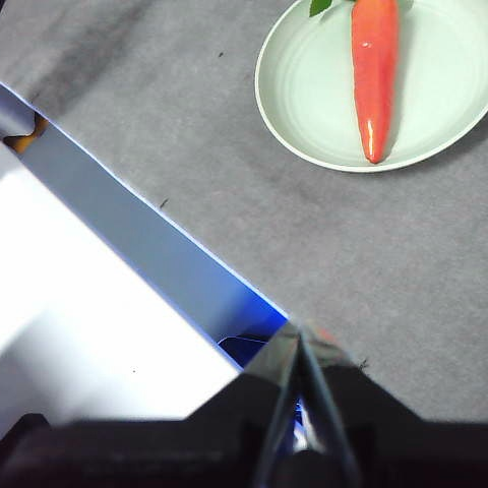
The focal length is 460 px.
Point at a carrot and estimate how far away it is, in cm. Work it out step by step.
Location: (374, 71)
Edge pixels: (353, 81), (393, 81)
Apparent size = 393 - 353 = 40 px
True size ≈ 3.1 cm
Distance = focal length × true size / apparent size = 460 × 3.1 / 40 = 35.6 cm
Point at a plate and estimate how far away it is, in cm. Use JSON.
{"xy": [445, 71], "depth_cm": 36.6}
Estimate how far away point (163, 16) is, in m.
0.48
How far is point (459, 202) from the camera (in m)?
0.33
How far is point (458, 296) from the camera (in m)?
0.31
